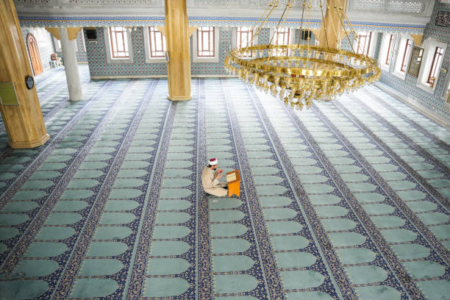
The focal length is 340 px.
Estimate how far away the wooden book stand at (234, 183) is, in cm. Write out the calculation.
Endpoints: (234, 170), (237, 196)
Actual span ≈ 38.5 cm
Apparent span = √((237 − 234)² + (196 − 170)²) = 26 px
Depth = focal length × actual span ÷ apparent span = 340 × 38.5 ÷ 26 = 503.5 cm
